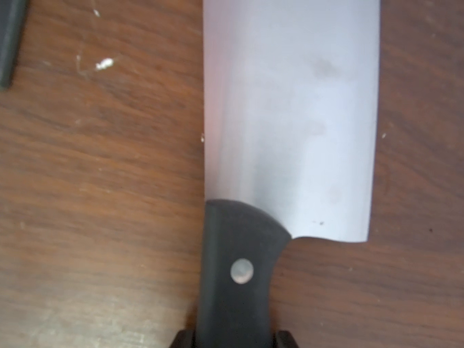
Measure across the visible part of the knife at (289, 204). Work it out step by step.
Physical size ~ 6.9 cm
Edge pixels: (205, 202), (370, 207)
Apparent size = sqrt((370 - 205)**2 + (207 - 202)**2) = 165 px
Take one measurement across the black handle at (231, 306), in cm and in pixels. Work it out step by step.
Physical size ~ 2.4 cm
Edge pixels: (198, 304), (268, 309)
Apparent size = sqrt((268 - 198)**2 + (309 - 304)**2) = 70 px
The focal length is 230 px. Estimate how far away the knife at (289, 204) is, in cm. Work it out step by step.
Distance from the camera = focal length * physical size / apparent size = 230 * 6.9 / 165 = 9.6 cm
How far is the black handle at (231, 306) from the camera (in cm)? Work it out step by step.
Distance from the camera = focal length * physical size / apparent size = 230 * 2.4 / 70 = 7.9 cm
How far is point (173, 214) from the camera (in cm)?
9.1
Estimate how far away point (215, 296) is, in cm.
7.7
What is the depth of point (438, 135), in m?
0.100
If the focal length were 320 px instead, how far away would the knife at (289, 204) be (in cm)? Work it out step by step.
Distance from the camera = focal length * physical size / apparent size = 320 * 6.9 / 165 = 13.4 cm
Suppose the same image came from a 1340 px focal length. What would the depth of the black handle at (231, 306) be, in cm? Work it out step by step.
Distance from the camera = focal length * physical size / apparent size = 1340 * 2.4 / 70 = 45.9 cm
